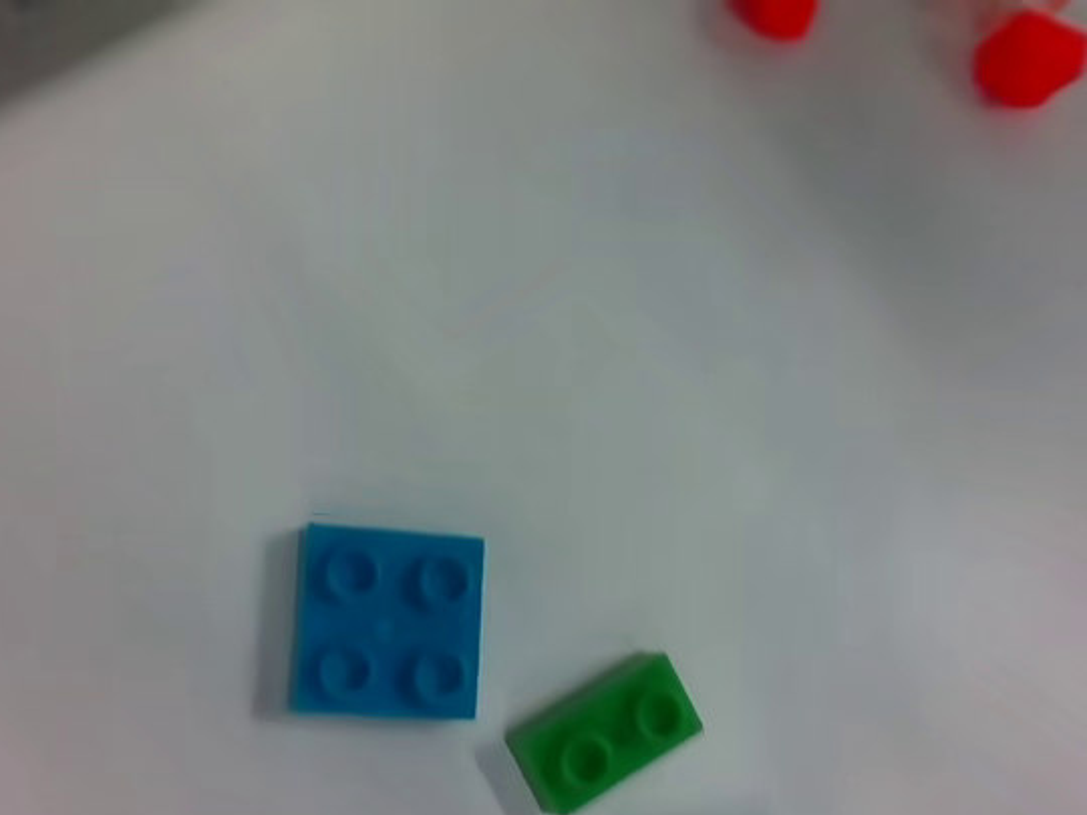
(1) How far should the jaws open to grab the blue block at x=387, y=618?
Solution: Roughly 3.2 cm
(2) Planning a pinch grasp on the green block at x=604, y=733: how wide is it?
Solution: Roughly 1.7 cm
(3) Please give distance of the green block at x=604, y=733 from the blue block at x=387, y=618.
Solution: Roughly 4.3 cm
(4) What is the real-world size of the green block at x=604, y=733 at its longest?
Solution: Roughly 3.2 cm
